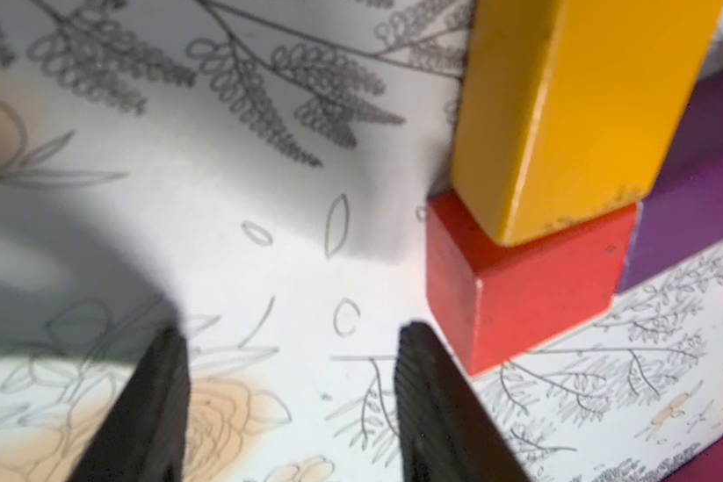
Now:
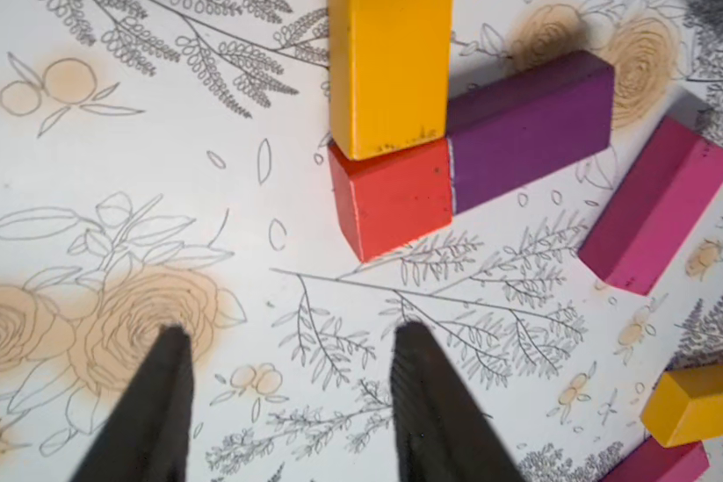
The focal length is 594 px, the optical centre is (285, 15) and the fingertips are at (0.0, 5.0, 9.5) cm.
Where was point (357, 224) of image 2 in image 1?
[476, 329]
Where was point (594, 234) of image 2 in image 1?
out of view
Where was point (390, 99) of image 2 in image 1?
[588, 149]
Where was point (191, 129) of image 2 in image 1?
[215, 193]
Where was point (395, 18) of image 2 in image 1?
[638, 13]
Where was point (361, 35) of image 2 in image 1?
[569, 44]
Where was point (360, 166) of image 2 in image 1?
[506, 254]
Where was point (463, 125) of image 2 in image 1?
[671, 172]
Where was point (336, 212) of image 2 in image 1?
[427, 276]
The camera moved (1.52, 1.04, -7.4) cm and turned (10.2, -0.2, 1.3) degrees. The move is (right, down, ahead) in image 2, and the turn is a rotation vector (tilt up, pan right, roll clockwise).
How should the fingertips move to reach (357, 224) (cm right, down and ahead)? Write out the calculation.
Same point in image 1: (476, 329)
Lens distortion: small
With the camera's turn undone = (476, 329) rotated by (-10.2, 0.2, -1.3) degrees = (511, 475)
Shift in y = 475 - 224 = 251 px
Pixels from centre = 475 - 15 = 460 px
Depth = (focal length * move down - pixels from centre * move ahead) / shift = (594 * 1.04 - 460 * (-7.4)) / 251 = (617.76 - (-3404)) / 251 = 4021.76 / 251 = 16.0 cm
Right of the camera: about 2.0 cm
Down from the camera: about 5.3 cm
Offset = (right, down, depth) - fingertips = (2.0, 5.3, 16.0) - (0.0, 5.0, 9.5) = (2.0, 0.3, 6.5) cm
Between the fingers? no
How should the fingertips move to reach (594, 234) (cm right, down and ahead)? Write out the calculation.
Same point in image 1: out of view, so can't triangulate
Depth: about 22.0 cm
Right of the camera: about 11.4 cm
Down from the camera: about 7.6 cm
Offset = (right, down, depth) - fingertips = (11.4, 7.6, 22.0) - (0.0, 5.0, 9.5) = (11.4, 2.6, 12.5) cm
Between the fingers? no
